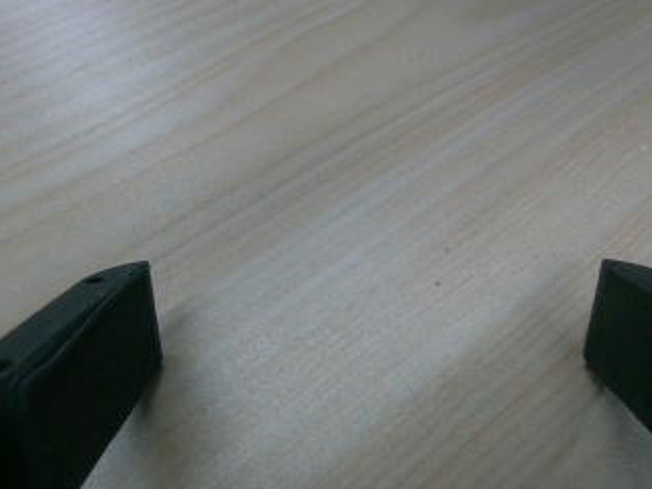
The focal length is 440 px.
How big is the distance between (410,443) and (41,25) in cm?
16.1

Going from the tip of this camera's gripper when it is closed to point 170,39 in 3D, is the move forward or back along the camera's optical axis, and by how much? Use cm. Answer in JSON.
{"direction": "forward", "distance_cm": 2.8}

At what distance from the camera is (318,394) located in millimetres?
91

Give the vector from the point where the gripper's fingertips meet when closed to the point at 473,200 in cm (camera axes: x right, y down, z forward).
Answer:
(2.6, -1.9, 0.1)

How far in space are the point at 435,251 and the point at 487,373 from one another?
1.20 inches

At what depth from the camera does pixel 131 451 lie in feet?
0.271

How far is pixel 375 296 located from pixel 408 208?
26 mm

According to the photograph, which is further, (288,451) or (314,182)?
(314,182)

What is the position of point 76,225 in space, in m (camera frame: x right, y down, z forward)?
(-0.062, -0.005, 0.111)

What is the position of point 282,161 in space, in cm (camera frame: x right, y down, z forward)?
(-1.2, -2.2, 12.0)

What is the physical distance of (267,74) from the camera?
13.6cm

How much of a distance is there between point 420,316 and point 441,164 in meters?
0.044

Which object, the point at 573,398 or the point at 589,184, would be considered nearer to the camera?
the point at 573,398

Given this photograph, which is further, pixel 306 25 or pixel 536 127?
pixel 306 25

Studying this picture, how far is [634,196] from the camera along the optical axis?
0.373 ft

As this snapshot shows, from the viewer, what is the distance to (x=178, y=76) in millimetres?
134

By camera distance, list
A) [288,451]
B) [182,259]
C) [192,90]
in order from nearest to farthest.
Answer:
[288,451], [182,259], [192,90]

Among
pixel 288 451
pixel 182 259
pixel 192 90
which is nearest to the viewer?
pixel 288 451

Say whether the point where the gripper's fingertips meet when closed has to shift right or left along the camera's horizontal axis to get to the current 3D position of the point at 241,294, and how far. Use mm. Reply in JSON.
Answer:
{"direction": "left", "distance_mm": 32}

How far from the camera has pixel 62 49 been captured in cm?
13.6

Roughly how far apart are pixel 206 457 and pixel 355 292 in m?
0.046

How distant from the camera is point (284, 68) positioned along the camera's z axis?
0.137 meters

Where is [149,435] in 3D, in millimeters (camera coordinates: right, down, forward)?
(-35, 38, 88)

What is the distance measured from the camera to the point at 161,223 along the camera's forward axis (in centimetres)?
11.2

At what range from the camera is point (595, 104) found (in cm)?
13.0

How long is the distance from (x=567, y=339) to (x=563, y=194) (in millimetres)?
41

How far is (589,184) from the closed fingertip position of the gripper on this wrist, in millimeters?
63
